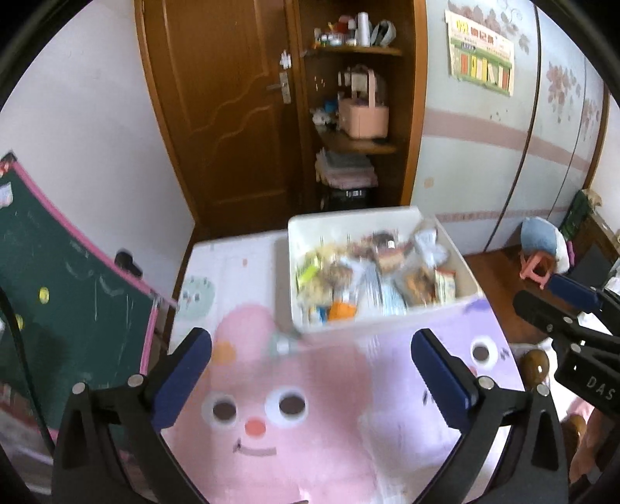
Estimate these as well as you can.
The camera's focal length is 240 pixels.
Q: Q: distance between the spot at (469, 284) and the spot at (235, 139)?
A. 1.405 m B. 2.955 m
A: A.
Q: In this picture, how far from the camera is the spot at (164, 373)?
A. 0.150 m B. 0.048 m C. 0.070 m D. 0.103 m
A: C.
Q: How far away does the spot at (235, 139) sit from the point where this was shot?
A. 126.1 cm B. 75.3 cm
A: A.
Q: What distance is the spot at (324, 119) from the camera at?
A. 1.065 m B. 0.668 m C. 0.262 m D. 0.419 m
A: A.
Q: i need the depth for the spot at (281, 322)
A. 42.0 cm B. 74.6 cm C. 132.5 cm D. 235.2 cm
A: A.
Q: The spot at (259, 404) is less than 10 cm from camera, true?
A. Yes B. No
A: B.
